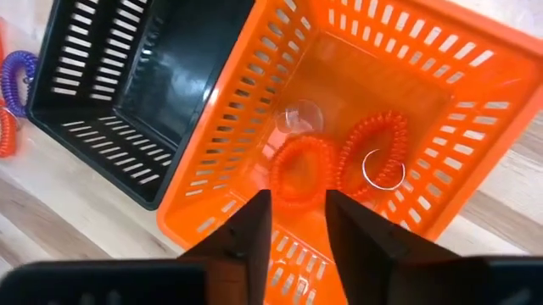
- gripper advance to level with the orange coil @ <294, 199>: 2.3 in
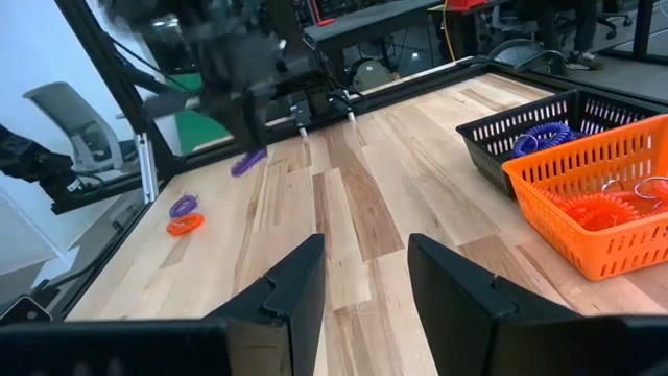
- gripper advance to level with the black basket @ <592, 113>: 11.4 in
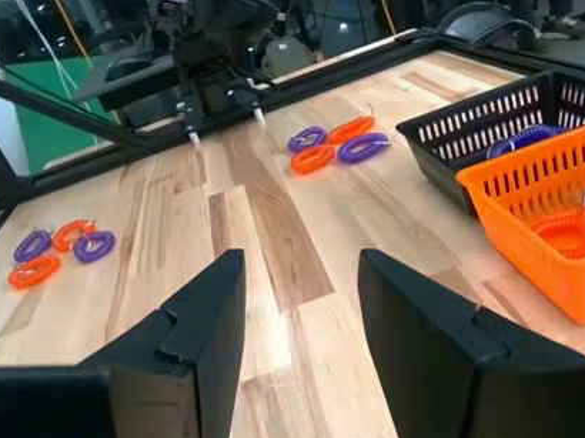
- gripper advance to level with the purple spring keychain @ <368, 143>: 16.1 in
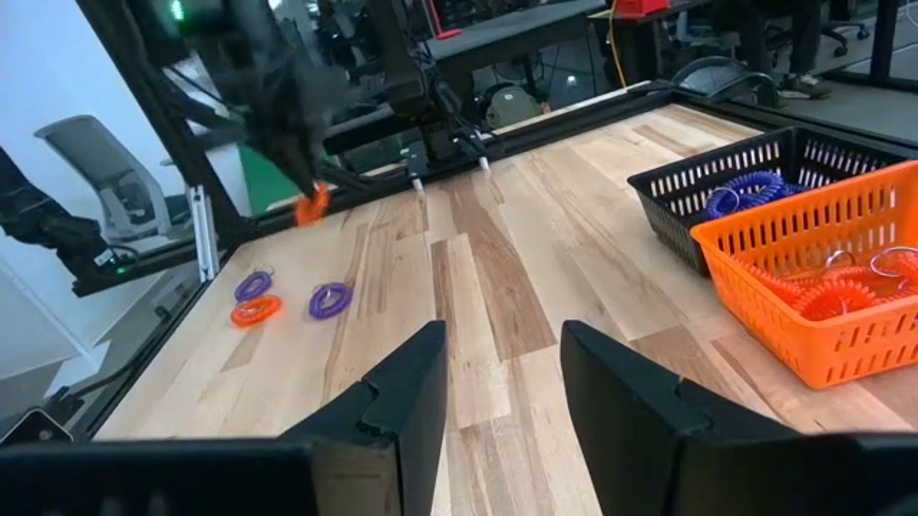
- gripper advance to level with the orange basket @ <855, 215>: 7.9 in
